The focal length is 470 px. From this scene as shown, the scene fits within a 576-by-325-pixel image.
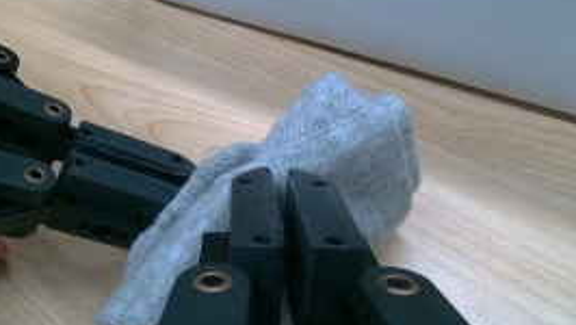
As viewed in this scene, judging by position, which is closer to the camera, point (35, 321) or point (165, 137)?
point (35, 321)

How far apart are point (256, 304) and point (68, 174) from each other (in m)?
0.070

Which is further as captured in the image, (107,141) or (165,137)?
(165,137)

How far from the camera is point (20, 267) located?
5.77 inches

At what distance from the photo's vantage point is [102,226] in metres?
0.120

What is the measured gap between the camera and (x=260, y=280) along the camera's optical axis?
7.2 centimetres

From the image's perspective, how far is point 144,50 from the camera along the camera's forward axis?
0.221 m

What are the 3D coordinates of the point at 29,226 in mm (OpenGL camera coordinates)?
(-67, -16, -115)

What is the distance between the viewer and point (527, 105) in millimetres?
177

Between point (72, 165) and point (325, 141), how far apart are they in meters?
0.067

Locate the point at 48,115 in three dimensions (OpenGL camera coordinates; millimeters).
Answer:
(-66, 13, -125)

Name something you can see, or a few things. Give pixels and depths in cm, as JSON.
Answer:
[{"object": "sock", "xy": [323, 161], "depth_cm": 9.4}]

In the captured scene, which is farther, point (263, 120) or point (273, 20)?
point (273, 20)

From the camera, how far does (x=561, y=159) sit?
0.161 m

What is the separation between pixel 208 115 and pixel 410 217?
87 millimetres

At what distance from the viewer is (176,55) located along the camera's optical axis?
0.709 feet

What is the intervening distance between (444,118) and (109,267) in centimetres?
12.7

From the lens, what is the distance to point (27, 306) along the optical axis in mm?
137
